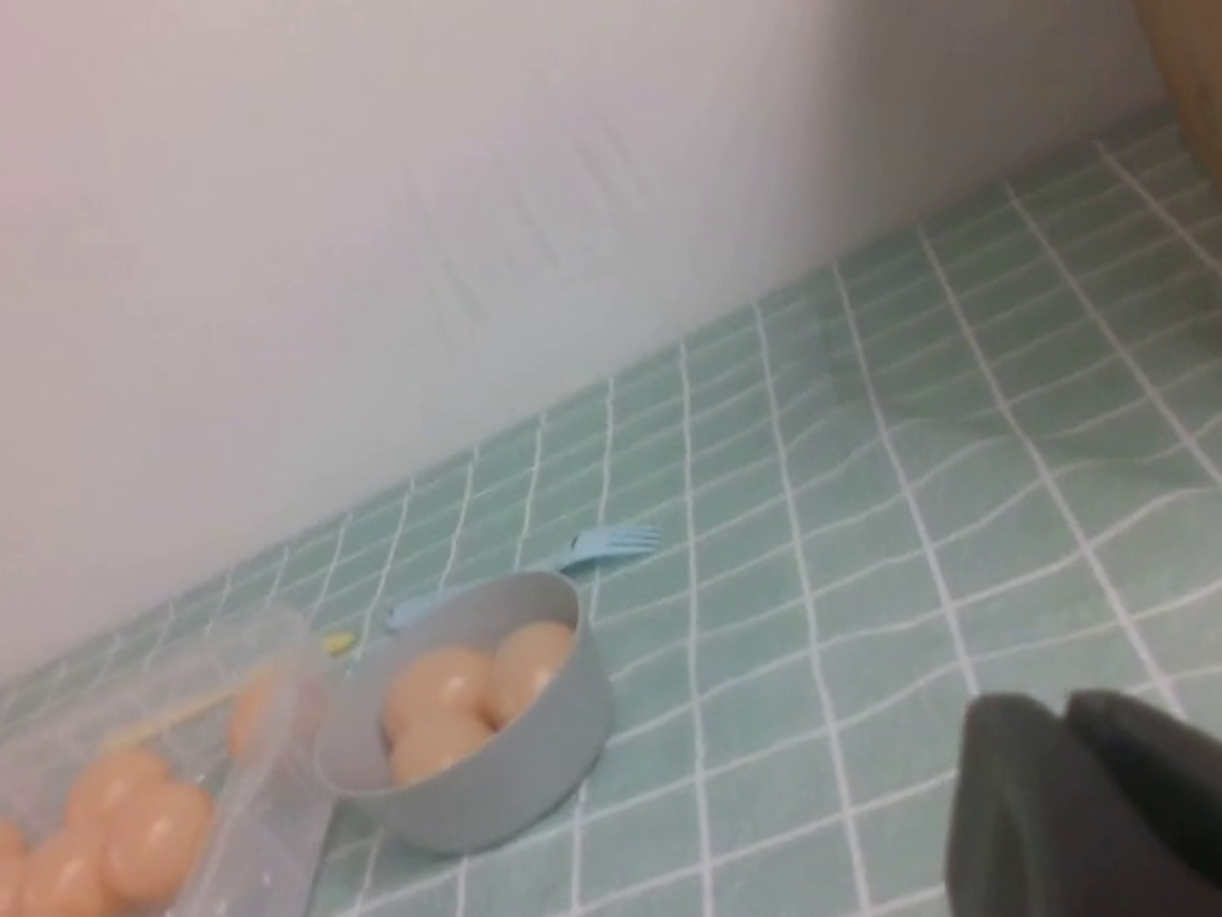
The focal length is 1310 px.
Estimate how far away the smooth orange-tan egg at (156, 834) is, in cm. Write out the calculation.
Real size: about 5.2 cm
Opposite edges: (130, 901), (177, 782)
Apparent size = sqrt((177 - 130)^2 + (901 - 782)^2) = 128 px
Depth = focal length * real size / apparent size = 1310 * 5.2 / 128 = 53.2 cm
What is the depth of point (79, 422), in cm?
85.9
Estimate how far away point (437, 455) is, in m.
0.847
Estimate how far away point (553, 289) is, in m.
0.787
